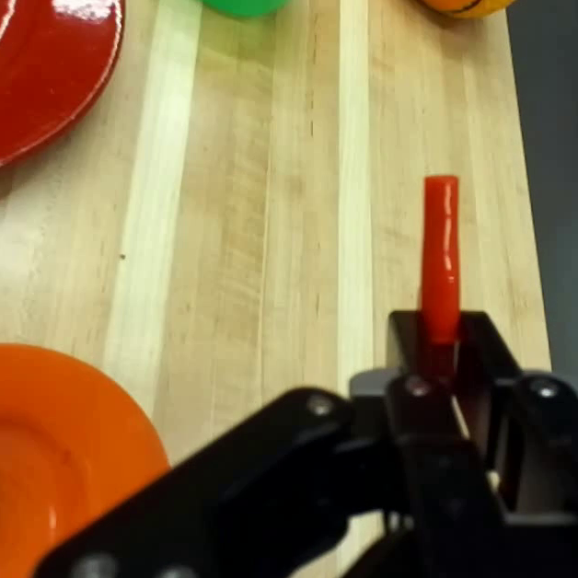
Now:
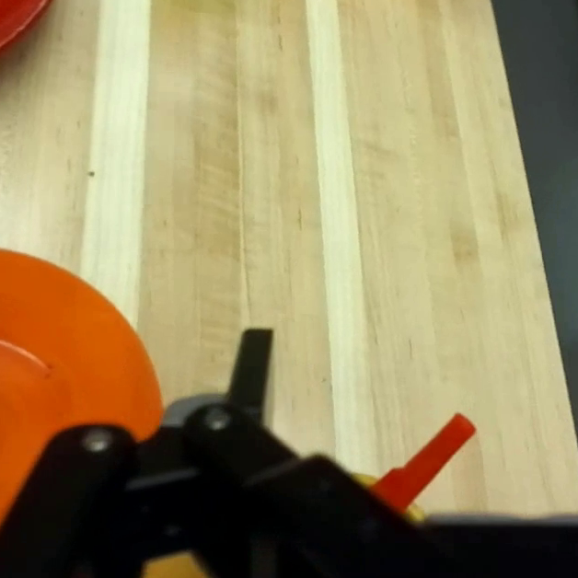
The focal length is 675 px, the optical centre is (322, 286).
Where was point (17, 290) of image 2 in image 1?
[47, 384]
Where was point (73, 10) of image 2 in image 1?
[118, 94]
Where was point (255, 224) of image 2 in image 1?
[274, 309]
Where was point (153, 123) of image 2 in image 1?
[185, 207]
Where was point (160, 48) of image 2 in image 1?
[197, 132]
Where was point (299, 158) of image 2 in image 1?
[321, 243]
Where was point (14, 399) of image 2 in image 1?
[31, 485]
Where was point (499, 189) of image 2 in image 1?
[511, 277]
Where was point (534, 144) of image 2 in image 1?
[543, 199]
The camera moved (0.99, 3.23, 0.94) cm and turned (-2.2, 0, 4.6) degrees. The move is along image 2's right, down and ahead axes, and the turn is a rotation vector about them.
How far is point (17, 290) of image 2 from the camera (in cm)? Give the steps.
Same point in image 1: (47, 384)
Lens distortion: small
With the camera's turn undone = (47, 384) rotated by (2.2, 0, -4.6) degrees = (56, 379)
Shift in y = 379 - 290 = 89 px
Pixels from centre = 379 - 286 = 93 px
Depth = (focal length * move down - pixels from centre * move ahead) / shift = (675 * 3.23 - 93 * 0.94) / 89 = (2180.25 - 87.42) / 89 = 2092.83 / 89 = 23.5 cm
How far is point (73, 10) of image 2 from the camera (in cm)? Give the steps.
Same point in image 1: (118, 94)
Lens distortion: small
With the camera's turn undone = (118, 94) rotated by (2.2, 0, -4.6) degrees = (100, 83)
Shift in y = 83 - 10 = 73 px
Pixels from centre = 83 - 286 = -203 px
Depth = (focal length * move down - pixels from centre * move ahead) / shift = (675 * 3.23 - (-203) * 0.94) / 73 = (2180.25 - (-190.82)) / 73 = 2371.07 / 73 = 32.5 cm
